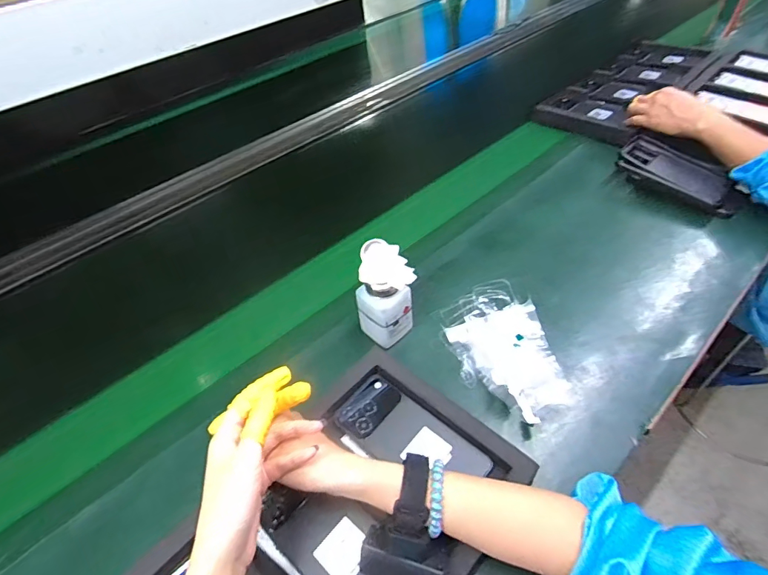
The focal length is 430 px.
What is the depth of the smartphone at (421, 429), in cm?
44.8
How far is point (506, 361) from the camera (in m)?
0.518
